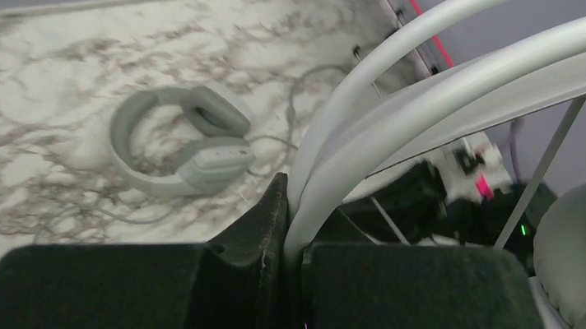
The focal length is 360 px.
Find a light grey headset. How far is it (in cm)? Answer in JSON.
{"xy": [216, 158], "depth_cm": 49.7}
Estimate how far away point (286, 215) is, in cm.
9.8
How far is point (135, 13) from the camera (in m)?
0.638
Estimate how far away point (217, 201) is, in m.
0.568
